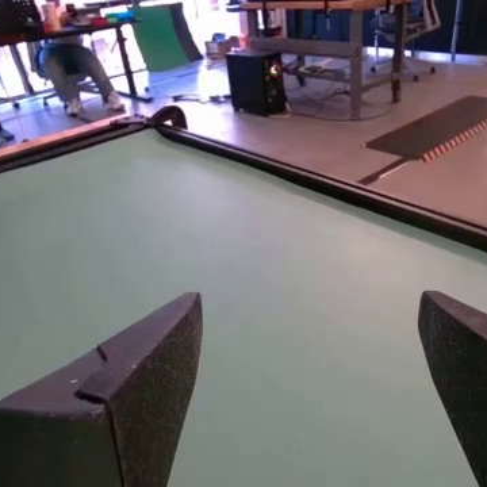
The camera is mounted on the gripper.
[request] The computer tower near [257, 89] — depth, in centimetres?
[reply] 324.8 centimetres
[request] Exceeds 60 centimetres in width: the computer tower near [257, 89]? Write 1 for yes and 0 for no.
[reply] 0
